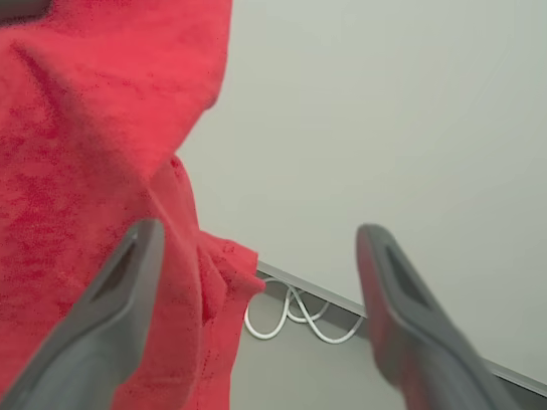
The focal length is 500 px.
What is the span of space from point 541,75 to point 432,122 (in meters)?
0.13

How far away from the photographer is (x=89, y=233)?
0.12m

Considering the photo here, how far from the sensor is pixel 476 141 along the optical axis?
617 millimetres

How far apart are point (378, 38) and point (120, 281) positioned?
600 mm

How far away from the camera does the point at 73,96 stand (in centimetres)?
11.1

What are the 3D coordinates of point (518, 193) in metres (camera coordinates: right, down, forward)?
(0.305, -0.014, 0.617)

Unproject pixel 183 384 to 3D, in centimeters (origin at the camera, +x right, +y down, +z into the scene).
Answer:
(-2.8, 5.6, 15.0)

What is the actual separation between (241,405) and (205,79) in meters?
0.64

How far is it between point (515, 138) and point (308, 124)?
0.27 metres

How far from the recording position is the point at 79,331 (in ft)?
0.25

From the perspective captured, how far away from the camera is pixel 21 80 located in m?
0.12

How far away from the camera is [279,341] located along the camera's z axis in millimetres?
798

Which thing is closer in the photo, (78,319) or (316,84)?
(78,319)

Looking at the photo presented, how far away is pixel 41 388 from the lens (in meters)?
0.07

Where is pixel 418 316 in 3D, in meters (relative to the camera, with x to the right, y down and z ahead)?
(0.024, 0.019, 0.083)

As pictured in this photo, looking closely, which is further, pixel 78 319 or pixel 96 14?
pixel 96 14

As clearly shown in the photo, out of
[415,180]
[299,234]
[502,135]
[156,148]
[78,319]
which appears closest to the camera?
[78,319]

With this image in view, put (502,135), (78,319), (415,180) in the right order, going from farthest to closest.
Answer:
(415,180)
(502,135)
(78,319)

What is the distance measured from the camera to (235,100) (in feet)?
2.46

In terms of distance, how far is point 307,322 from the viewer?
2.772 ft

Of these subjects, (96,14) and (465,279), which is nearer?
(96,14)

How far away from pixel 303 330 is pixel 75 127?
75.9 centimetres

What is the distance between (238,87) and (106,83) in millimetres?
643
